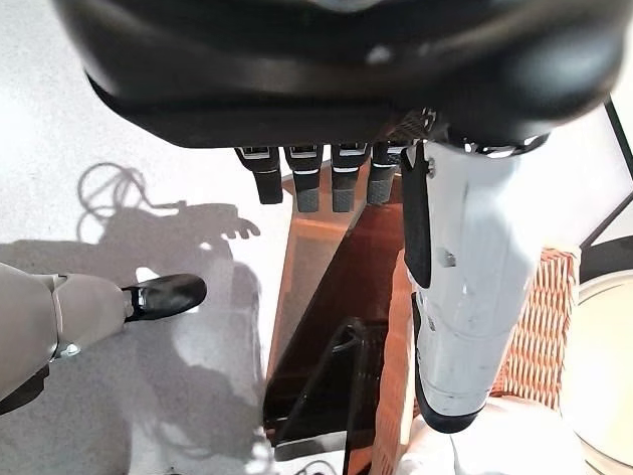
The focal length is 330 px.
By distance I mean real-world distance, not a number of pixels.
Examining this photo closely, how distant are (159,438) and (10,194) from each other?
0.428 meters

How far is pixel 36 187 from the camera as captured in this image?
1.625ft

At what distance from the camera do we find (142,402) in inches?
20.30

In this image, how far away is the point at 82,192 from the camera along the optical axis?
0.515 metres

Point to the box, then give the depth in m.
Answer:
(326, 296), 0.415 m

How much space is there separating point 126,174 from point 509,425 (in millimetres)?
611

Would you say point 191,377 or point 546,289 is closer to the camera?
point 546,289

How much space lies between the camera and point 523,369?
14.95 inches

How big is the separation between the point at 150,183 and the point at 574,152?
1472 mm

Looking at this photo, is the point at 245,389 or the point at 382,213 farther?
the point at 245,389

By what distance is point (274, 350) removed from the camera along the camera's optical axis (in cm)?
60.3

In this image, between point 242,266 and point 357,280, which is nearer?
point 357,280

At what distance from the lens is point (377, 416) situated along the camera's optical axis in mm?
306

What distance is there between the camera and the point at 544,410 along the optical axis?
0.337m

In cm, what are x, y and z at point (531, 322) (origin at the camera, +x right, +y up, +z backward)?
(25.3, -10.0, -38.1)

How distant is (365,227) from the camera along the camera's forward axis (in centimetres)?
35.1

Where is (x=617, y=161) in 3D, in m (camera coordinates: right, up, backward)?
(1.285, 0.324, -1.349)

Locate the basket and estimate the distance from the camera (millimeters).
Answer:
(542, 326), 372 millimeters

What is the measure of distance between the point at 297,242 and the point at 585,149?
1322 mm
